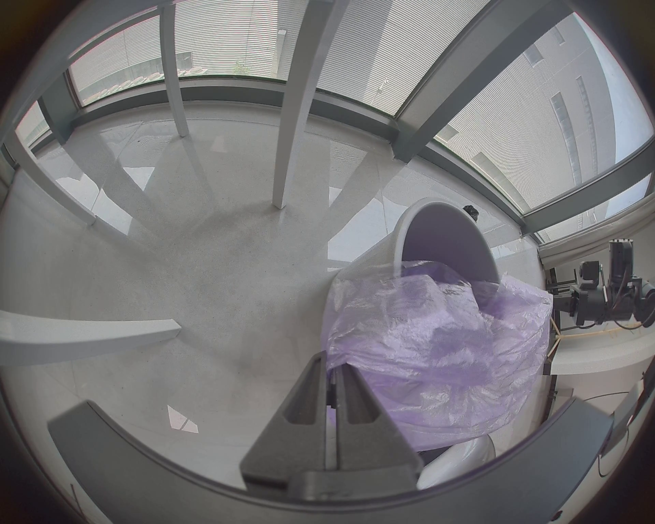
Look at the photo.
**I'd like the distance from the camera to the point at column 179, row 340.**
24.2 cm or so.

**how far is it the point at column 167, row 221 to the point at column 377, row 126**
They're about 66.6 cm apart.

**How much deeper does the point at column 437, row 159 sit in the image than the point at column 167, row 221?**
Roughly 31.7 cm farther from the camera.

**depth from camera for the point at column 377, row 126**
Roughly 50.1 cm from the viewpoint.

**If I'm looking through this camera, how far away is the point at column 433, row 191?**
I'd estimate 57.4 cm.

**Which is farther away in this picture, the point at column 301, row 337 or the point at column 423, row 161?**
Farther: the point at column 423, row 161

**What is the direct line distance between the point at column 437, row 159 and the point at column 433, row 191?**
~18.0 cm

